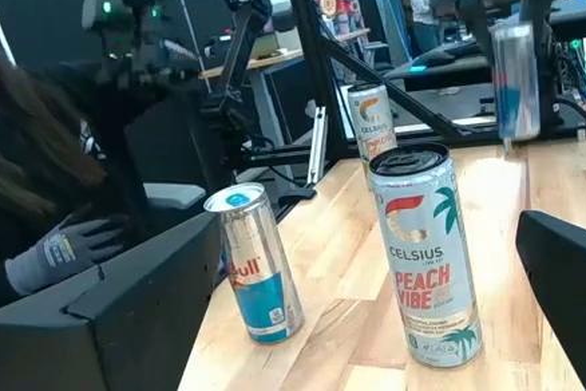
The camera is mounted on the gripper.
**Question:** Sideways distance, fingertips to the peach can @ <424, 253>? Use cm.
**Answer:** For the peach can @ <424, 253>: 4.9 cm to the right.

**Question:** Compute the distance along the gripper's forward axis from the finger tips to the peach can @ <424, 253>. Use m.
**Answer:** Approx. 0.146 m.

